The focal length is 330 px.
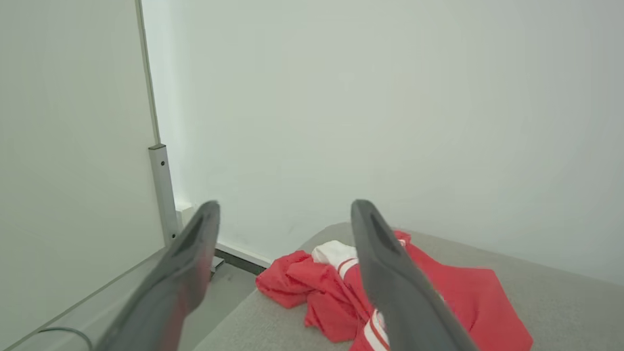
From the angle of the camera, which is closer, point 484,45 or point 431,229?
point 484,45

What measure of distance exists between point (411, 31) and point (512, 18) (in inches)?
5.85

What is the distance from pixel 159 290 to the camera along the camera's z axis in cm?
6.8

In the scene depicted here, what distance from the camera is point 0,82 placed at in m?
0.492

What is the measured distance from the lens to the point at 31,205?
0.554m

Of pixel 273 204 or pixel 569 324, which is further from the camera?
pixel 273 204

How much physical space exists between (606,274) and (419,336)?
0.683 meters

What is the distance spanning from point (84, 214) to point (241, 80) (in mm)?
463

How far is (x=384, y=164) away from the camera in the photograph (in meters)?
0.669

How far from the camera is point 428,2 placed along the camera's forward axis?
1.875ft

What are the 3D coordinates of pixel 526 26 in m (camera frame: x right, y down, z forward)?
(0.323, -0.224, 0.523)

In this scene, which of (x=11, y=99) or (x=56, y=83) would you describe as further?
(x=56, y=83)

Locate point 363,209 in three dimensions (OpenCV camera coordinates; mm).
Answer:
(15, 10, 100)

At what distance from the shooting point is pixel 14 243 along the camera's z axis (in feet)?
1.750

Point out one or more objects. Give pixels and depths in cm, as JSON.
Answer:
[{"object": "garment", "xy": [471, 314], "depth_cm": 29.7}]

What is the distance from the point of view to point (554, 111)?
1.749 ft

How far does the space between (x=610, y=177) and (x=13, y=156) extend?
3.245 ft

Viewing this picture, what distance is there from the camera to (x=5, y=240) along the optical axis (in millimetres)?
520
